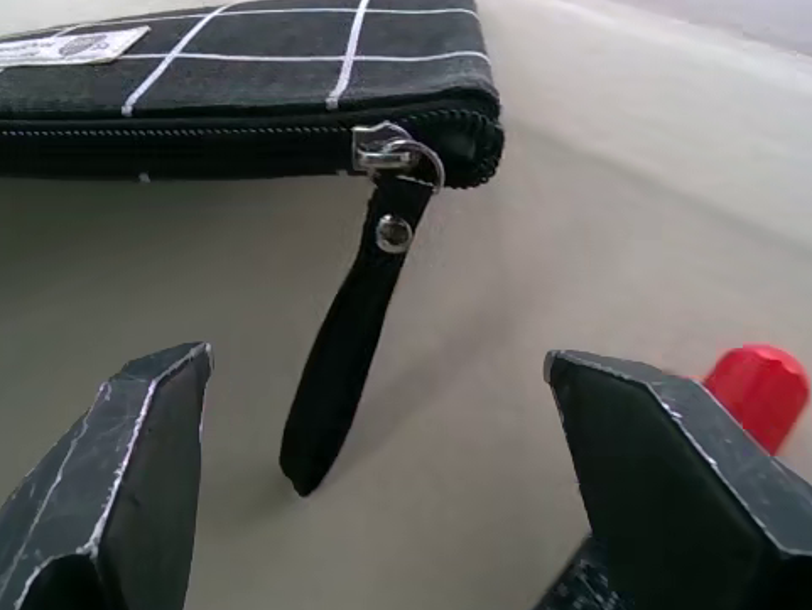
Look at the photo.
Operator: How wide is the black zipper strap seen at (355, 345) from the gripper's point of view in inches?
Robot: roughly 0.4 inches
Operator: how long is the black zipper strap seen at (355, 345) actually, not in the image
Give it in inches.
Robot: roughly 2.5 inches
